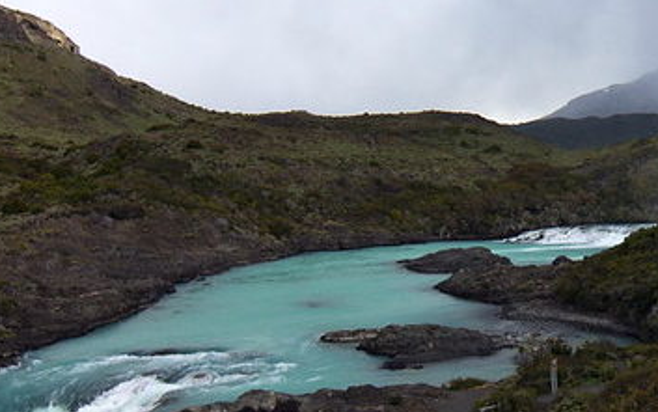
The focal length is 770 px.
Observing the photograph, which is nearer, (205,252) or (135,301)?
(135,301)

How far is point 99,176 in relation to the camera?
2679 inches

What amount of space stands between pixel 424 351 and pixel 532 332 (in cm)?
605

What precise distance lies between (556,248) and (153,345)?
39730mm

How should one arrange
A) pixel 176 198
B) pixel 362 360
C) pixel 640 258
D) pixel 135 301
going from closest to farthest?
pixel 362 360 < pixel 640 258 < pixel 135 301 < pixel 176 198

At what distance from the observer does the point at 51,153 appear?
81320 millimetres

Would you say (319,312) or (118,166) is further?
(118,166)

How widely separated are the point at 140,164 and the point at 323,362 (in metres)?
42.8

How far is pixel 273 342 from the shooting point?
36.0 meters

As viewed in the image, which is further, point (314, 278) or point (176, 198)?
point (176, 198)

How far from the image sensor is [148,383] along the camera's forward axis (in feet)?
93.4

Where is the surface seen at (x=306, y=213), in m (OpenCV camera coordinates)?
(-1.79, 0.86, 73.79)

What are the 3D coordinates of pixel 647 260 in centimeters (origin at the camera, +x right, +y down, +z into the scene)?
(1606, 267, 3698)

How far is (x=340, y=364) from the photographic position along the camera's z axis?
104ft

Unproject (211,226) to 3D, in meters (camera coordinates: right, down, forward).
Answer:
(-8.95, 1.83, 64.15)

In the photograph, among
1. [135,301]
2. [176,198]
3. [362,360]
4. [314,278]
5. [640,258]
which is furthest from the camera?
[176,198]

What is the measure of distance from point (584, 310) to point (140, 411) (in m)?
21.7

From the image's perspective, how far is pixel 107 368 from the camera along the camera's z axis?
3188 centimetres

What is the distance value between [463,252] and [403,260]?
719 cm

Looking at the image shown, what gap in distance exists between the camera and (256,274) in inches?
2237

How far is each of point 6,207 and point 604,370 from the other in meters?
43.3

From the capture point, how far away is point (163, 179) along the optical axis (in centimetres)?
6892

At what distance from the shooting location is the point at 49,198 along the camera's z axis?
59138 mm
